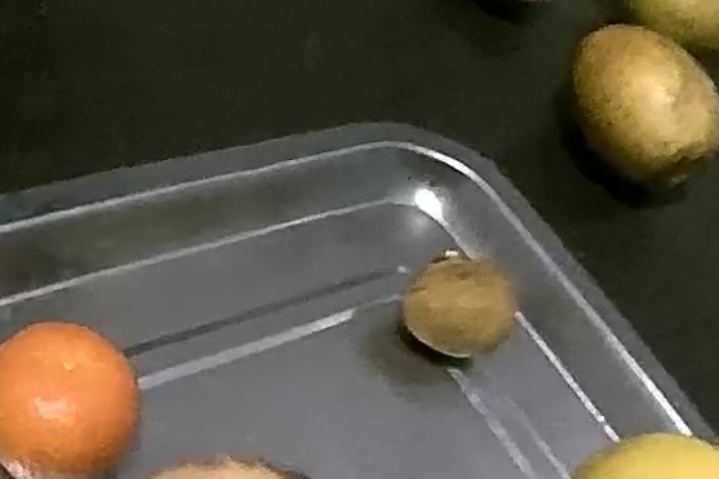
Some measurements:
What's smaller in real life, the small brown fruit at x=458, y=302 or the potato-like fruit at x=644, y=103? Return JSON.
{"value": "small brown fruit"}
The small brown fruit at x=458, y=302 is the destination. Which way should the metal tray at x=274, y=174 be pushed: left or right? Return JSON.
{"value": "right"}
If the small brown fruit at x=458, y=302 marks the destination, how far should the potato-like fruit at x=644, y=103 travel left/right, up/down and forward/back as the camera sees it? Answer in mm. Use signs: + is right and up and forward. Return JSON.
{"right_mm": -77, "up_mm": -64, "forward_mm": -64}
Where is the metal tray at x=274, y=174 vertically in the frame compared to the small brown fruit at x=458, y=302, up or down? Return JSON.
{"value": "up"}
